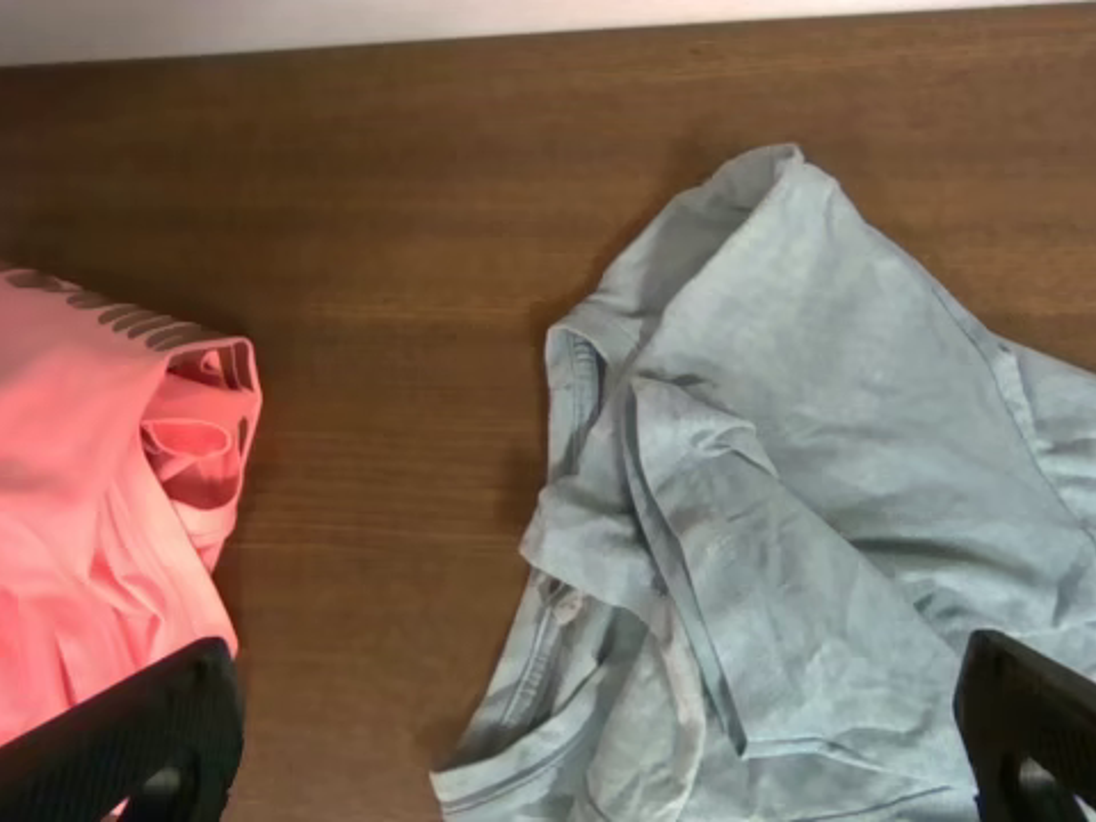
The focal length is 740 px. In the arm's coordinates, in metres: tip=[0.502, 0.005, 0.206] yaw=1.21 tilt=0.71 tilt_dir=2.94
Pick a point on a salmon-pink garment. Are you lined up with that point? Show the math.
Salmon-pink garment: pixel (67, 403)
Spot straight below the gripper: (667, 623)
Offset right in the picture: about -0.232 m
Offset up in the picture: about 0.079 m
Picture right, in the arm's axes = (cos(yaw), sin(yaw)) = (cos(1.21), sin(1.21)) = (0.353, 0.936)
Picture up, in the arm's axes = (-sin(yaw), cos(yaw)) = (-0.936, 0.353)
Move = offset right * picture right + offset up * picture up = -0.232 * (0.353, 0.936) + 0.079 * (-0.936, 0.353) = (-0.156, -0.189) m
Goal = tip + move = (0.502, 0.005) + (-0.156, -0.189) = (0.346, -0.184) m
Distance to move = sqrt((-0.156)^2 + (-0.189)^2) = 0.245 m
Lined up (within 0.02 m)? 0.245 >= 0.02, so no
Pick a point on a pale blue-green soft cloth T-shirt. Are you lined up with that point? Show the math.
Pale blue-green soft cloth T-shirt: pixel (855, 487)
Spot straight below the gripper: (667, 623)
Offset right in the picture: about 0.072 m
Offset up in the picture: about 0.052 m
Picture right, in the arm's axes = (cos(yaw), sin(yaw)) = (cos(1.21), sin(1.21)) = (0.353, 0.936)
Picture up, in the arm's axes = (-sin(yaw), cos(yaw)) = (-0.936, 0.353)
Move = offset right * picture right + offset up * picture up = 0.072 * (0.353, 0.936) + 0.052 * (-0.936, 0.353) = (-0.023, 0.086) m
Goal = tip + move = (0.502, 0.005) + (-0.023, 0.086) = (0.479, 0.091) m
Distance to move = sqrt((-0.023)^2 + 0.086^2) = 0.089 m
Lined up (within 0.02 m)? 0.089 >= 0.02, so no
